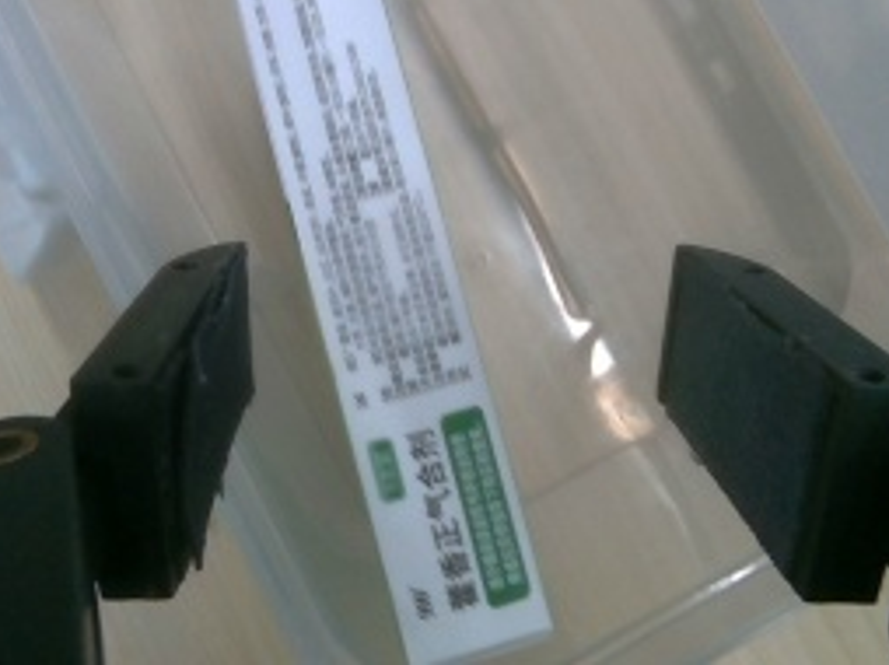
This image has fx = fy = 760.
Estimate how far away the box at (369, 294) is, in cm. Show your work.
True size ~ 2.5 cm
Endpoints: (316, 309), (452, 273)
Size in the image = sqrt((452 - 316)**2 + (309 - 273)**2) = 141 px
Depth = focal length * true size / size in the image = 760 * 2.5 / 141 = 13.5 cm
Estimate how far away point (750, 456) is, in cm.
8.2
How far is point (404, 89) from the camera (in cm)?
14.0
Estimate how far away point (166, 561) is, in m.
0.07
